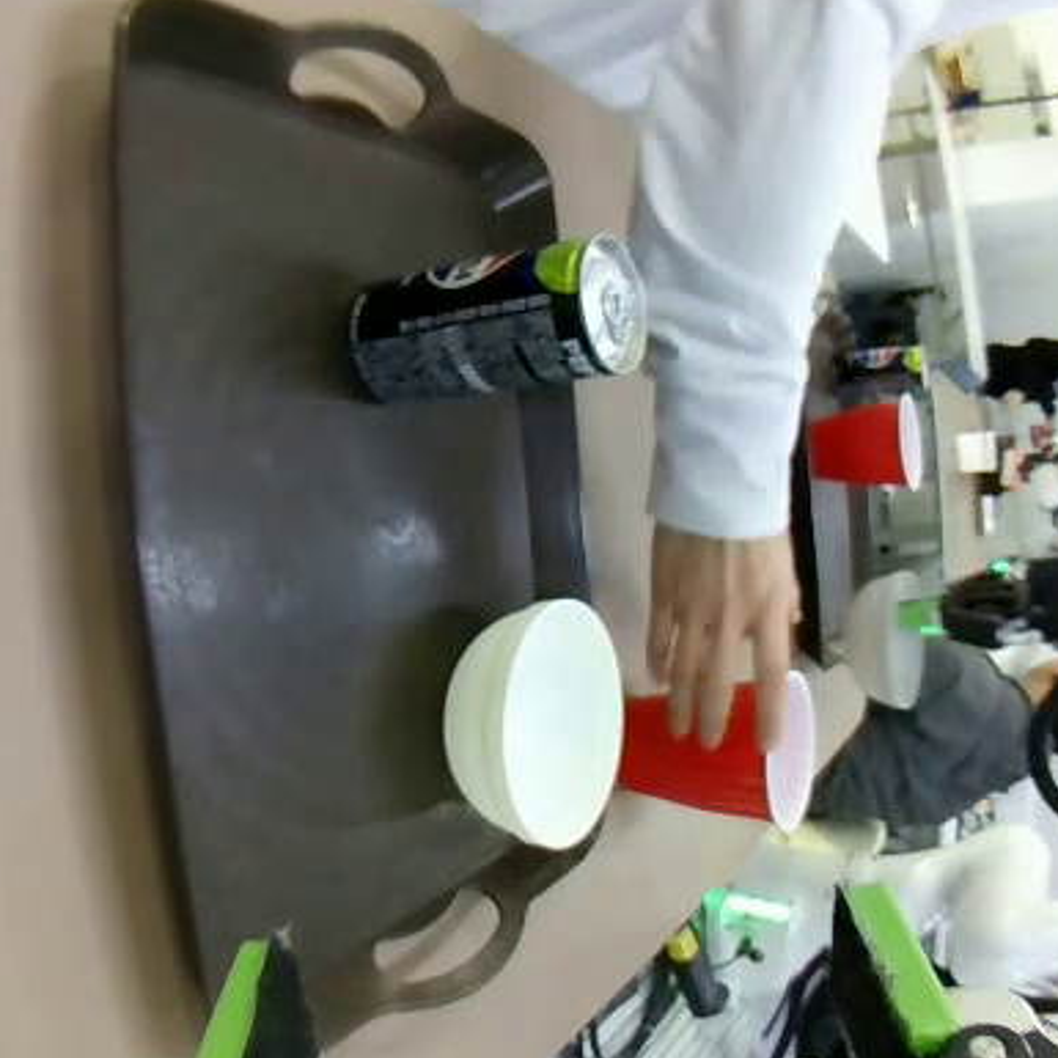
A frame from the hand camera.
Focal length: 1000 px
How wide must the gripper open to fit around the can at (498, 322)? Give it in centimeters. 5.3
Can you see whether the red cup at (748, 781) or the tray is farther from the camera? red cup
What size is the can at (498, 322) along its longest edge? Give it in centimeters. 11.8
